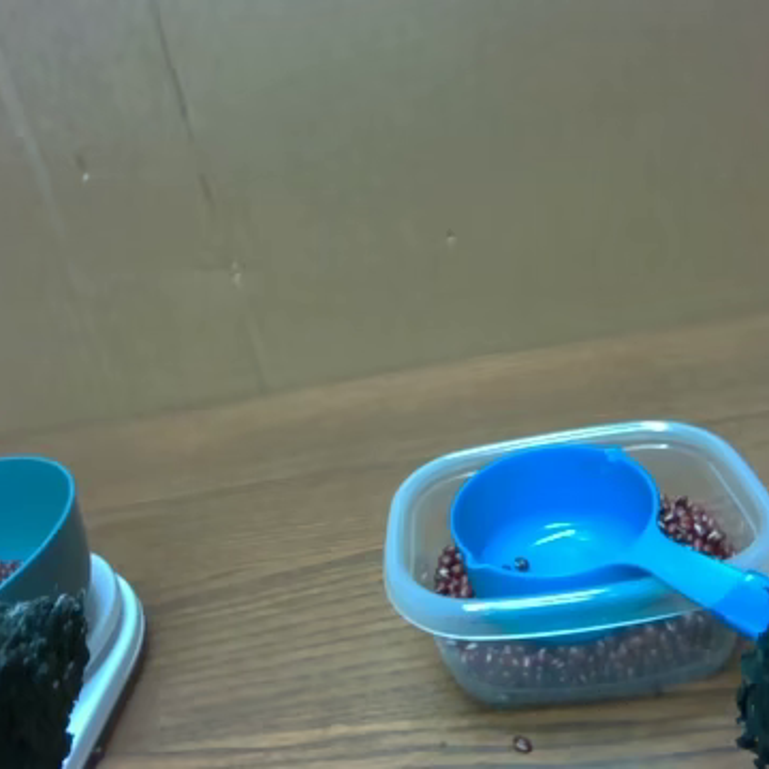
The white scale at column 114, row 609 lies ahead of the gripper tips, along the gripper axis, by 19.8cm.
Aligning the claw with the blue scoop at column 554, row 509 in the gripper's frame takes 6.0cm to the right and 12.5cm down.
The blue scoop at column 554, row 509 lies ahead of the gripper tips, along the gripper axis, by 20.9cm.
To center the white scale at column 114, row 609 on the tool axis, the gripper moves 16.1cm to the left and 18.0cm down.
